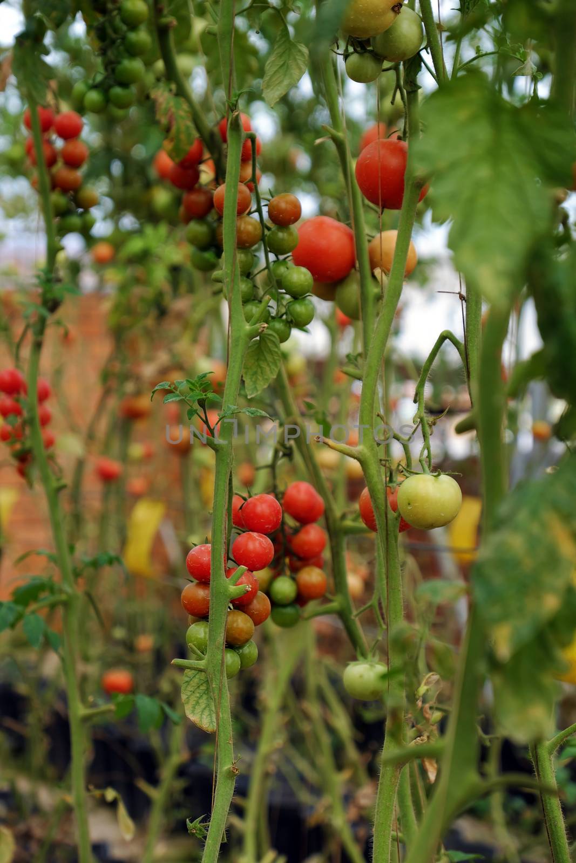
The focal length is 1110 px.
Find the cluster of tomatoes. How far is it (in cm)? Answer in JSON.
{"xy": [64, 169], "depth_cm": 135.4}
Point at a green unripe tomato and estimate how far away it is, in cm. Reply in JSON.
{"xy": [429, 500], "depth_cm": 91.3}
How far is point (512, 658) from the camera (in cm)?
69.8
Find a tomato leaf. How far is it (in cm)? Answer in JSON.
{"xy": [283, 67], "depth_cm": 99.0}
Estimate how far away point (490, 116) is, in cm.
71.7
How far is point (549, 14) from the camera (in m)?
0.733
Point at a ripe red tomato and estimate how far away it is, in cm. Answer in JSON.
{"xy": [384, 172], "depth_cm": 98.9}
